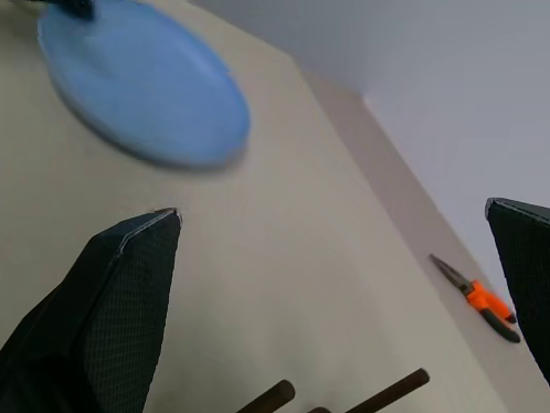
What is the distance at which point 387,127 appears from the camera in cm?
80.0

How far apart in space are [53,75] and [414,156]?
0.601 m

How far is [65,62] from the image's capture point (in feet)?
1.096

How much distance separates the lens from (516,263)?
0.087 m

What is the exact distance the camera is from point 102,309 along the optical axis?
6.4 centimetres

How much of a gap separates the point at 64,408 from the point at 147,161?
29.0cm

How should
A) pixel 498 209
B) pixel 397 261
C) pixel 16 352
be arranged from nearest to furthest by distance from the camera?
pixel 16 352 → pixel 498 209 → pixel 397 261

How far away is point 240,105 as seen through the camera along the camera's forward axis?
1.530 ft

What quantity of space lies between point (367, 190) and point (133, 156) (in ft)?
1.115

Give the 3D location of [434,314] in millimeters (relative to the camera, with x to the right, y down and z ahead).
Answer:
(173, 117, 469)

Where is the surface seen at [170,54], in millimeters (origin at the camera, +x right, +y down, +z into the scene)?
(-109, -160, 456)

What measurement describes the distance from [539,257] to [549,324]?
0.039 ft

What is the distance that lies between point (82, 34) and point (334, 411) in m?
0.357

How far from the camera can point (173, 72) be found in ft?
1.465

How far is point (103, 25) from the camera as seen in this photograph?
15.84 inches

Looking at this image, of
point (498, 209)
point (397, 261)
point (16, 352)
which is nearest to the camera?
point (16, 352)

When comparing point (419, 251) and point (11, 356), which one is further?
point (419, 251)

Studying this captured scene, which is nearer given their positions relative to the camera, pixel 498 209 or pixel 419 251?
pixel 498 209

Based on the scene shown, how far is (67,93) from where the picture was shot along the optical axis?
309mm

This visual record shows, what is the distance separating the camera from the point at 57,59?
1.076ft

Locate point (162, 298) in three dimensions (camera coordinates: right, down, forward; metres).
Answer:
(-0.023, 0.019, 0.091)

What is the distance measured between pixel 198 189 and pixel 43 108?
12.3 centimetres

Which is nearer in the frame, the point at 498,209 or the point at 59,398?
the point at 59,398
